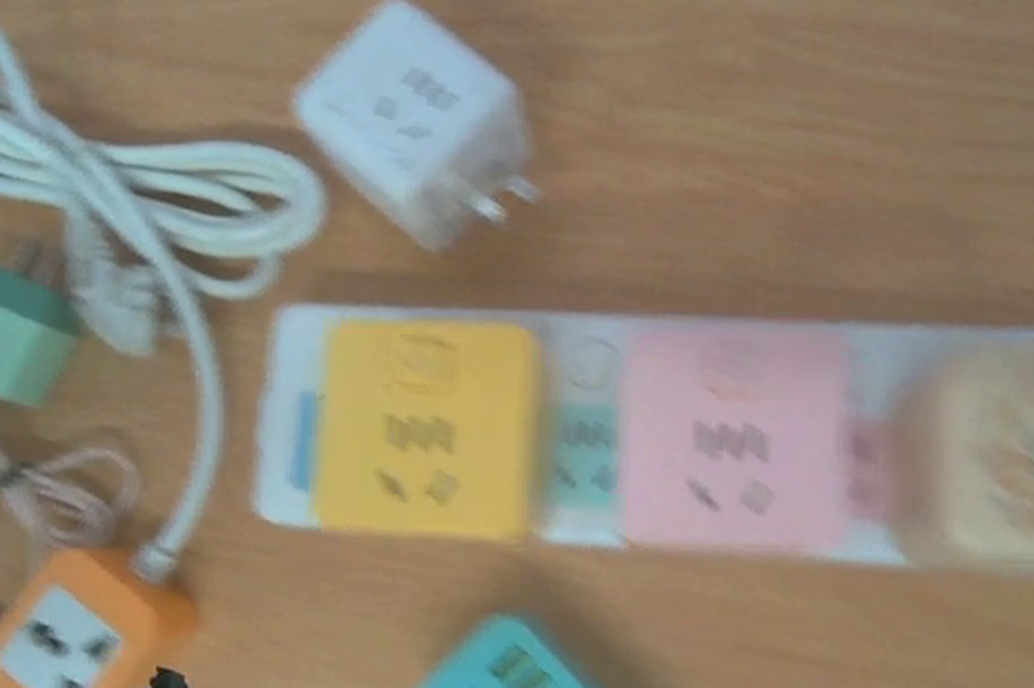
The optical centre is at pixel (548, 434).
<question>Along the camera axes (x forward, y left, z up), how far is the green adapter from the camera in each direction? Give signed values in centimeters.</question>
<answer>(32.5, 20.2, 3.9)</answer>
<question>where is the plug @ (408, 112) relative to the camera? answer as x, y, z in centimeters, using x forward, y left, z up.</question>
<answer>(28.9, 4.6, 10.7)</answer>
